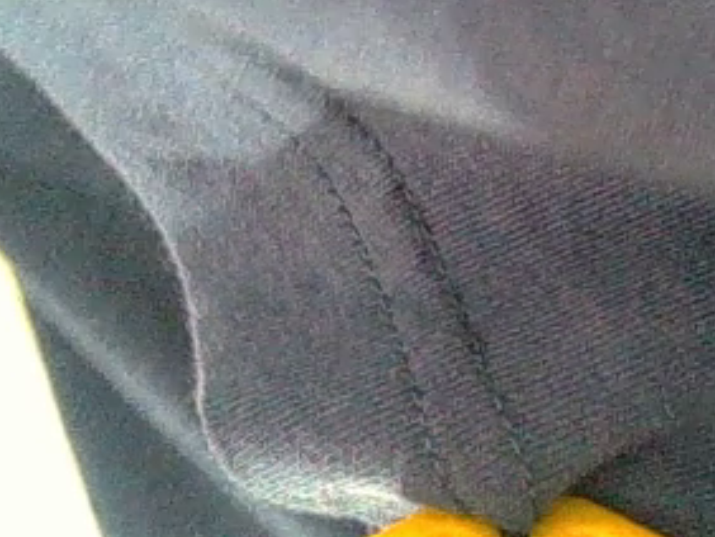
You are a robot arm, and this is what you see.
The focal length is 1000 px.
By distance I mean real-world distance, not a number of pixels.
As the crow flies, point <57, 74> to point <536, 231> is 2.2 in.
With point <505, 216> set to zero depth, point <82, 338> sits at 3.0 in.
In the real scene, point <505, 216> and point <394, 105> are separated by 0.6 in, point to point.
The distance between the lens and point <57, 74> is 4.4 in.
